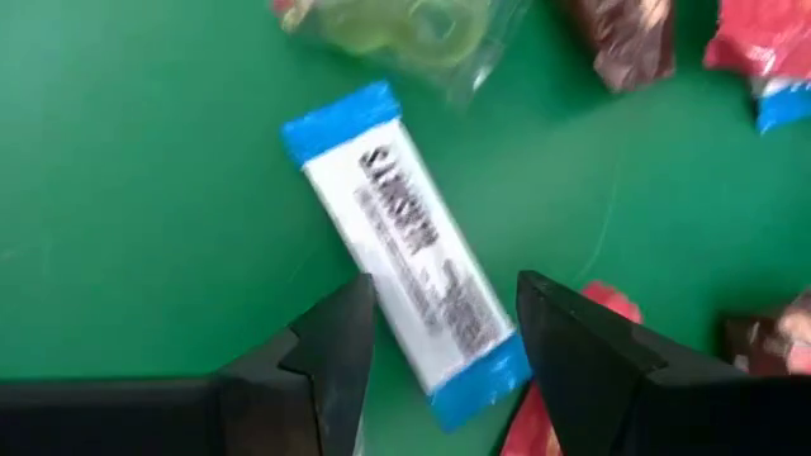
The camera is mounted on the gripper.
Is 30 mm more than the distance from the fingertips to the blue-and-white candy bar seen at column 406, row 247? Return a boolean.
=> True
